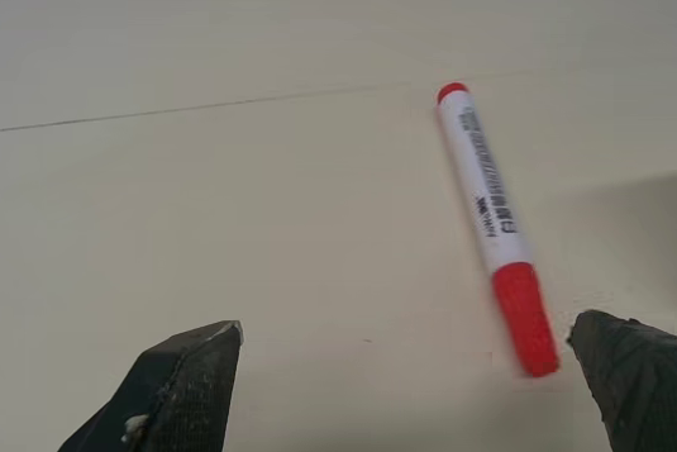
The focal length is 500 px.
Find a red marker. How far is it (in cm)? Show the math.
Pixel: (506, 256)
Opposite edges: (478, 235), (515, 223)
Size in pixels = √((515 - 478)² + (235 - 223)²) = 39 px
True size ≈ 1.3 cm
Distance from the camera = focal length × true size / size in pixels = 500 × 1.3 / 39 = 16.7 cm
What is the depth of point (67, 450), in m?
0.062
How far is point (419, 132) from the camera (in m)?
0.202
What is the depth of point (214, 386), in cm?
8.5
